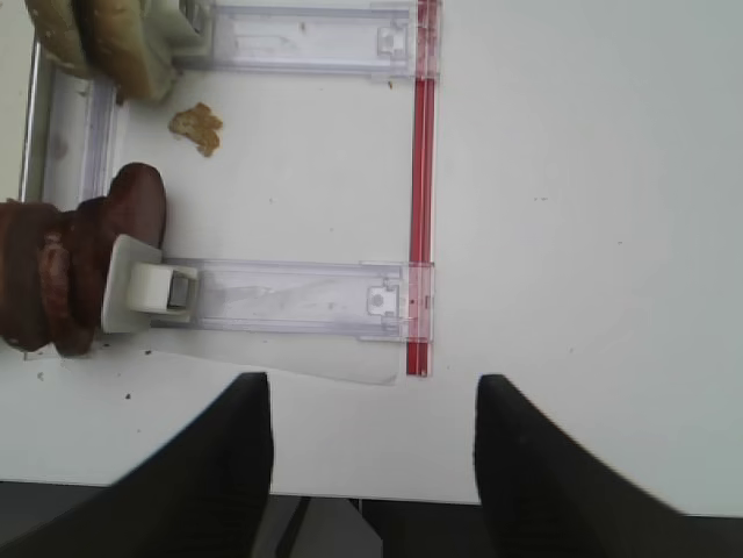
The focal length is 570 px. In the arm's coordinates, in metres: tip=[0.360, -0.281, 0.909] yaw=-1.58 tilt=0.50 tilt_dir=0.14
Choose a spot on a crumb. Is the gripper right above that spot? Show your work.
Crumb: at (194, 122)
Spot straight below the gripper: (397, 367)
Gap right in the image ≈ -0.103 m
Gap up in the image ≈ 0.121 m
Image right, in the arm's axes = (cos(yaw), sin(yaw)) = (cos(-1.58), sin(-1.58)) = (-0.009, -1.000)
Image up, in the arm's axes = (-sin(yaw), cos(yaw)) = (1.000, -0.009)
Move = gap right × image right + gap up × image up = -0.103 × (-0.009, -1.000) + 0.121 × (1.000, -0.009) = (0.122, 0.102) m
Goal = tip + move = (0.360, -0.281) + (0.122, 0.102) = (0.482, -0.179) m
Distance to move = √(0.122² + 0.102²) = 0.159 m
Lined up (within 0.02 m)? 0.159 ≥ 0.02, so no
